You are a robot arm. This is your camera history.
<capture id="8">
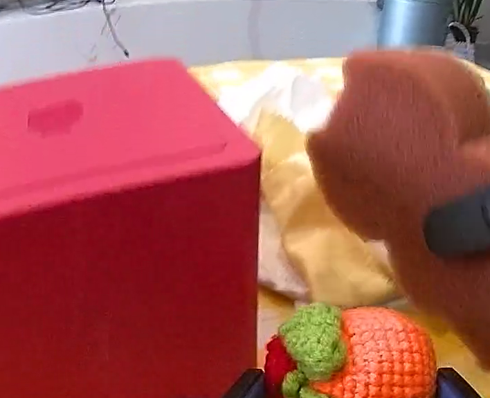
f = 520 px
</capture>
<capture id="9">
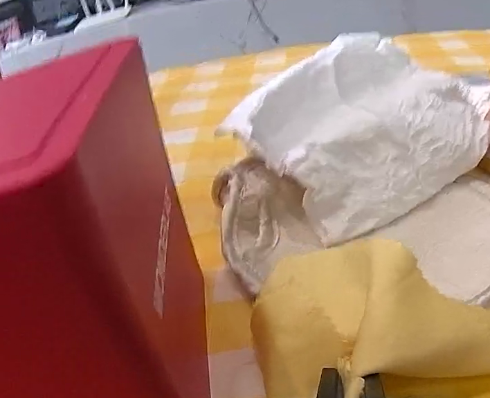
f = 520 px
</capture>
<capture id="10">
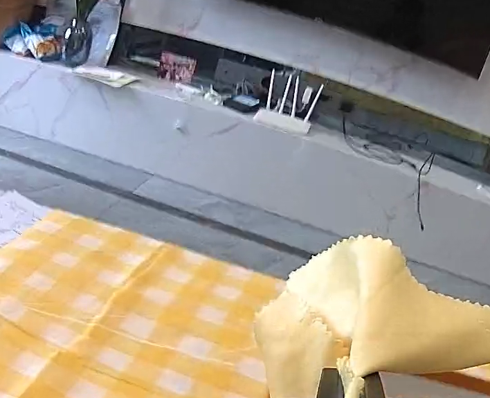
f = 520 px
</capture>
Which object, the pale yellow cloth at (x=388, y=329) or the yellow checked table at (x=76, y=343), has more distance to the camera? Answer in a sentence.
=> The yellow checked table is deeper.
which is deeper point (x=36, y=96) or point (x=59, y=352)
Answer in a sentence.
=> Point (x=36, y=96) sits farther back.
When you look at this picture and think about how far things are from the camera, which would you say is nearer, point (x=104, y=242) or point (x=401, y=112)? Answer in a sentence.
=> Point (x=104, y=242) is in front.
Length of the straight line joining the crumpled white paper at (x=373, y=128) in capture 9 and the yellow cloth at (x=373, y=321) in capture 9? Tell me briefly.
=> About 12.7 cm, straight-line.
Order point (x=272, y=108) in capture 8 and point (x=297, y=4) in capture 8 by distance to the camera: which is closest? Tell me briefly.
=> Point (x=272, y=108) in capture 8.
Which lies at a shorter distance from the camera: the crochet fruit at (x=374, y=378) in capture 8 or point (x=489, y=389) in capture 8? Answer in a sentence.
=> The crochet fruit at (x=374, y=378) in capture 8 is nearer the lens.
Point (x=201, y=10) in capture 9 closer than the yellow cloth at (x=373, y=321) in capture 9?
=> No.
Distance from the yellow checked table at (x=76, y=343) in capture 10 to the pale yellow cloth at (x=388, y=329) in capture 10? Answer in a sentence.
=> The distance is about 38.9 cm.
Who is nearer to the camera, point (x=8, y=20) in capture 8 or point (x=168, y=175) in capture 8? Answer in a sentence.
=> That's point (x=168, y=175) in capture 8.
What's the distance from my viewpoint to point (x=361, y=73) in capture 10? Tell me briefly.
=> Approximately 181.7 cm.
